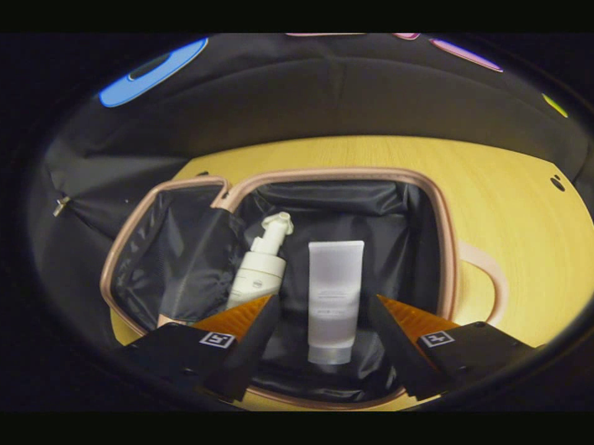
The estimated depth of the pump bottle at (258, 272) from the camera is 165 millimeters.
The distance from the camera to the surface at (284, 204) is 219 millimeters.
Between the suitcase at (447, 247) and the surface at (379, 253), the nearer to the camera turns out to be the suitcase at (447, 247).
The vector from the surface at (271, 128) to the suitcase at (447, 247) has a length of 401 millimeters.
